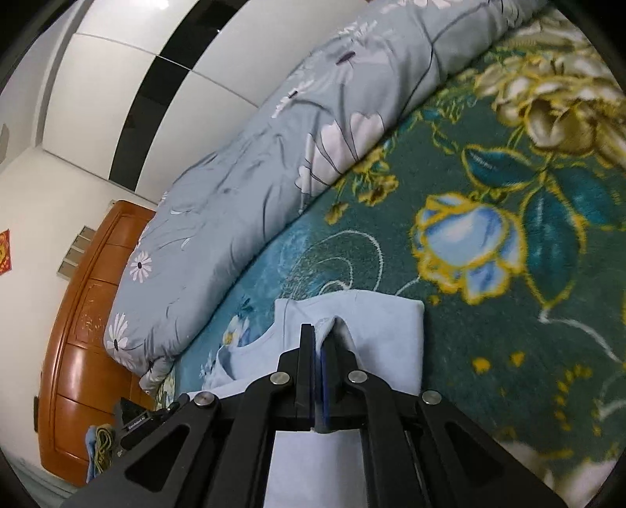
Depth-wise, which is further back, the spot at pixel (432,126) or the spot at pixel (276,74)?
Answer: the spot at pixel (276,74)
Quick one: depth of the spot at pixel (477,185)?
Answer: around 12.4cm
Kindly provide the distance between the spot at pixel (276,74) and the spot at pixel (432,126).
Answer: around 142.5cm
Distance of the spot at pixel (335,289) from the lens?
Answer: around 21.2cm
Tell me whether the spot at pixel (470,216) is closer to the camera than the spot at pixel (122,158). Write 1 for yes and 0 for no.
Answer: 1
